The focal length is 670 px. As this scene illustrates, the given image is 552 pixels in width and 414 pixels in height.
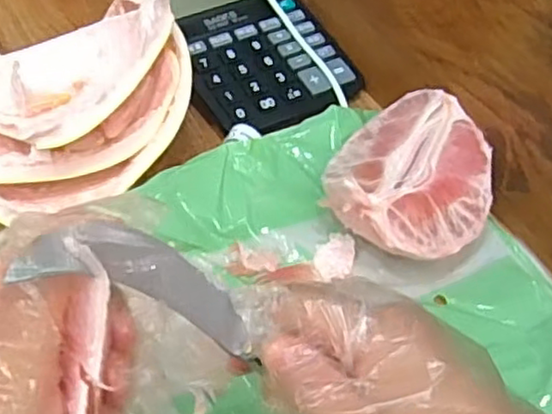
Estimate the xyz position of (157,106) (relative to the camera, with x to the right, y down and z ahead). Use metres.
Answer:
(-0.074, -0.063, 0.418)

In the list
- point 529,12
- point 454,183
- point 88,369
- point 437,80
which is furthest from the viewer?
point 437,80

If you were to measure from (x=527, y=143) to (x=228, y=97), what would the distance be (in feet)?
0.65

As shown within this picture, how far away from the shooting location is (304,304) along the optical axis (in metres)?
0.24

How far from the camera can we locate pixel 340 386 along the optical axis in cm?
22.1

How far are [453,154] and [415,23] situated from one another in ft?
0.30

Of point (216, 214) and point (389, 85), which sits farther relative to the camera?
point (389, 85)

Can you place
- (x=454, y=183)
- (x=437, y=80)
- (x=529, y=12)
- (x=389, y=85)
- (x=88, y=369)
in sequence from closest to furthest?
(x=88, y=369) → (x=529, y=12) → (x=454, y=183) → (x=437, y=80) → (x=389, y=85)

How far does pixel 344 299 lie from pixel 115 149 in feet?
0.69

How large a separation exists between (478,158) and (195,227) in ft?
0.58

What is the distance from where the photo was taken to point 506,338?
374 mm

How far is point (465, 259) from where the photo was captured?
0.40 meters

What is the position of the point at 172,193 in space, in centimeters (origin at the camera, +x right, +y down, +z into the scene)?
(-6.2, -0.8, 40.3)

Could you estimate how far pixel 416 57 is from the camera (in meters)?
0.45

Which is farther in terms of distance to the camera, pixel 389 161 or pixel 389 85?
pixel 389 85

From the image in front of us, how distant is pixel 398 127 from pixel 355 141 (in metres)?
0.03

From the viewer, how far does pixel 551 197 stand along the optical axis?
39.1 cm

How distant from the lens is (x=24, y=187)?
398 millimetres

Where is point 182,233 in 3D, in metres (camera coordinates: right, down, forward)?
(-0.056, 0.016, 0.399)

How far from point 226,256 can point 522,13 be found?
0.21 metres

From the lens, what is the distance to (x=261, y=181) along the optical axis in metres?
0.43

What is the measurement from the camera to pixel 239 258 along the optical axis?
1.305 feet

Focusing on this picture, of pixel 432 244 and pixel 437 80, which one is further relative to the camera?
pixel 437 80
